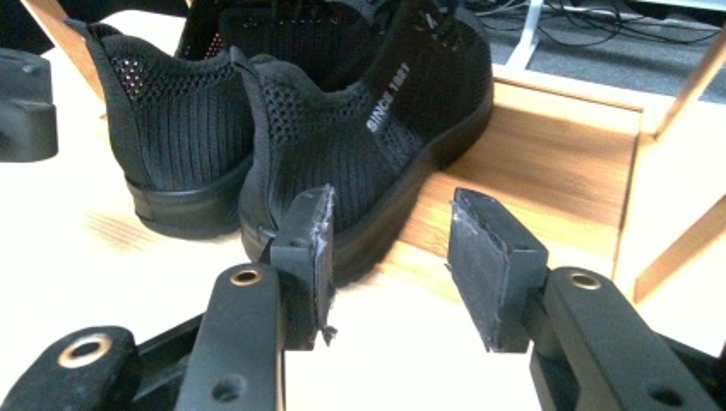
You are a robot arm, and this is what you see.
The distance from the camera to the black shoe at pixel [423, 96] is 21.7cm.
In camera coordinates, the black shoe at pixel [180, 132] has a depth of 20.1cm.
